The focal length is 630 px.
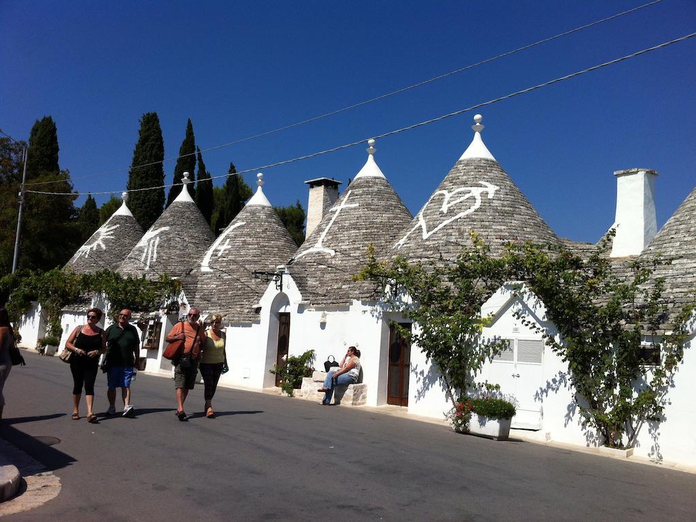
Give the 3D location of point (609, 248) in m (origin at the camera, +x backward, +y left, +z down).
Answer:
(-16.12, -6.70, -0.31)

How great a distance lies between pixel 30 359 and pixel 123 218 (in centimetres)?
1242

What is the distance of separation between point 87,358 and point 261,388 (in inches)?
400

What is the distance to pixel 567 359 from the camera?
1147 centimetres

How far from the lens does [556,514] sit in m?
5.91

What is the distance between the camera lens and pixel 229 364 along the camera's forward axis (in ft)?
66.7

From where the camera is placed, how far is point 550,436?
1164 cm

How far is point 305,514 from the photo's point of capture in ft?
17.4

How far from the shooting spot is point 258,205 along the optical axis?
83.9ft

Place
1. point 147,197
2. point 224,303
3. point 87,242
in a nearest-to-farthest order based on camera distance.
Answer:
point 224,303, point 87,242, point 147,197

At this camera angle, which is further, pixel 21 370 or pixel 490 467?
pixel 21 370

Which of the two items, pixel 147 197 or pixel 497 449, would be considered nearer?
pixel 497 449

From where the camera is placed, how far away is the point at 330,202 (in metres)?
25.4

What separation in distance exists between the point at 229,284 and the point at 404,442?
14.1 metres

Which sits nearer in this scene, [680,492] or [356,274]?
[680,492]

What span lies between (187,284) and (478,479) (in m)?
17.8

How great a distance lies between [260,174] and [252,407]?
48.2ft

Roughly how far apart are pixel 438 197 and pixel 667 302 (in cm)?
796

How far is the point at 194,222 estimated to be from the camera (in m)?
29.4

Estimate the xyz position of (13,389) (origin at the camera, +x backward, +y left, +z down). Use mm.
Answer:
(-12843, 6836, 2634)

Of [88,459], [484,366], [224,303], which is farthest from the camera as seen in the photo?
[224,303]

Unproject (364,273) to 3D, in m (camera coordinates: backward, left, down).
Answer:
(-14.98, -0.40, 0.31)

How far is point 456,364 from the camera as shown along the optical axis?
13146 millimetres
